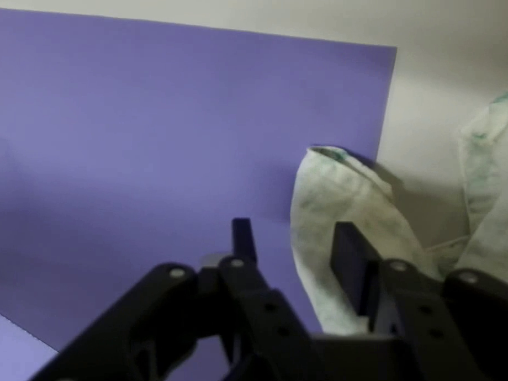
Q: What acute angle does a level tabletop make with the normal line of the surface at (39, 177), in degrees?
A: approximately 90 degrees
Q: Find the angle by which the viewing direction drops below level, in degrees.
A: approximately 81 degrees
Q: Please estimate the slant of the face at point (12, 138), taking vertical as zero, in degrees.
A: approximately 90 degrees
